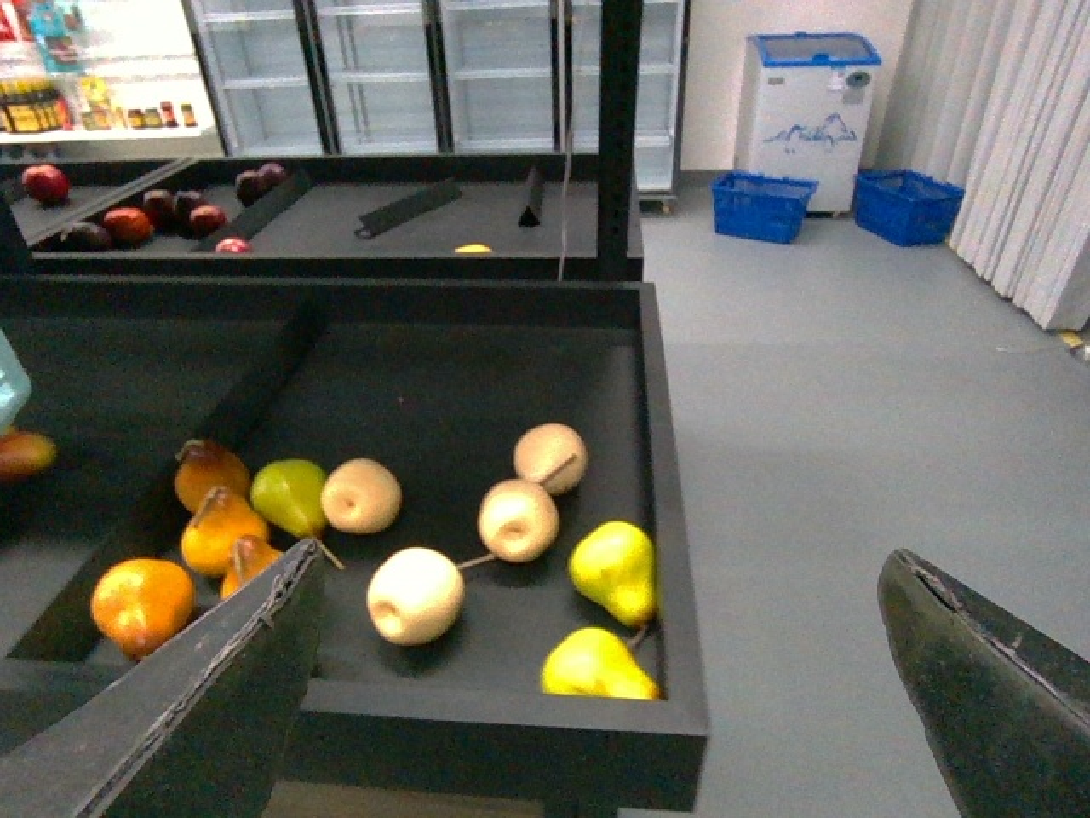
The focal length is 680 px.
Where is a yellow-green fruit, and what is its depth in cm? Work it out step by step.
Pixel: (610, 563)
Endpoints: (600, 602), (647, 536)
Apparent span = sqrt((647 - 600)^2 + (602 - 536)^2) = 81 px
Physical span: about 7.0 cm
Distance = focal length * physical span / apparent span = 680 * 7.0 / 81 = 58.8 cm
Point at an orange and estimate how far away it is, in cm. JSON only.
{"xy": [145, 597], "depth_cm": 55.3}
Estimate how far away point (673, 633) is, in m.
0.483
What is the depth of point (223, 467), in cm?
71.4
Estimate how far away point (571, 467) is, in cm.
71.5
